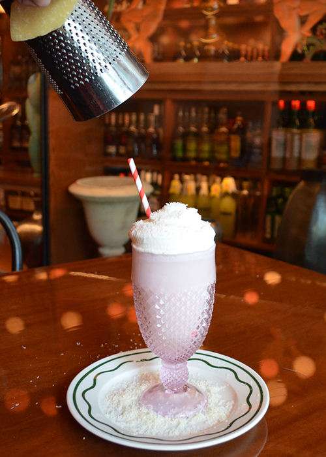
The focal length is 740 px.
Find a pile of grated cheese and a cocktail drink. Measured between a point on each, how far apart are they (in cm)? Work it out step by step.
Pile of grated cheese: pixel (156, 423), depth ≈ 70.6 cm
Cocktail drink: pixel (174, 300), depth ≈ 75.3 cm
Difference in the image plane ≈ 11.3 cm
Depth difference = 75.3 - 70.6 = 4.7 cm
Total distance = √(difference in the image plane² + depth difference²) = √(11.3² + 4.7²) = 12.2 cm
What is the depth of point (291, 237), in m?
2.201
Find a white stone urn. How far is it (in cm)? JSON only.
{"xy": [109, 209], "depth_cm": 274.8}
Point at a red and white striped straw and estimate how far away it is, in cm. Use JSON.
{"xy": [139, 187], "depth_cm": 80.3}
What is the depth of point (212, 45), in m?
2.844
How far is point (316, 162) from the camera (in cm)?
259.9
